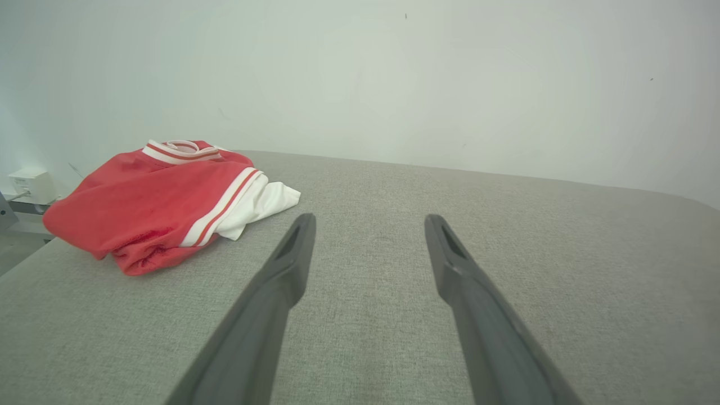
the spot at pixel (x=136, y=310) range from camera: 21.0 cm
the spot at pixel (x=302, y=27) distance to camera: 54.9 cm
the spot at pixel (x=572, y=200) z distance from camera: 41.0 cm
farther from lens, the spot at pixel (x=147, y=176) or the spot at pixel (x=370, y=199): the spot at pixel (x=370, y=199)
viewer distance to the spot at pixel (x=244, y=130): 65.9 cm
